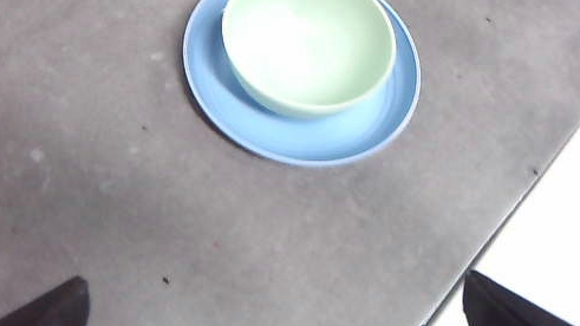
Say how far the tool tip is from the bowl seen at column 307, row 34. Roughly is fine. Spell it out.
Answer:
thirty-nine centimetres
